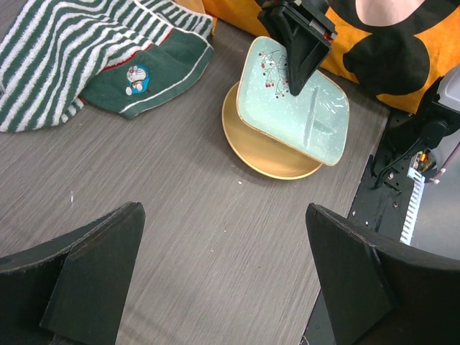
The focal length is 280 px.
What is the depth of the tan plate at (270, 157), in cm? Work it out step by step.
True size ≈ 17.0 cm
Edge pixels: (223, 105), (298, 178)
Apparent size = √((298 - 223)² + (178 - 105)²) = 105 px
Depth = focal length × true size / apparent size = 280 × 17.0 / 105 = 45.3 cm
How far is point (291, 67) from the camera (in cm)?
40.0
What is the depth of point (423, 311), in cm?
6.2
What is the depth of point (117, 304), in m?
0.113
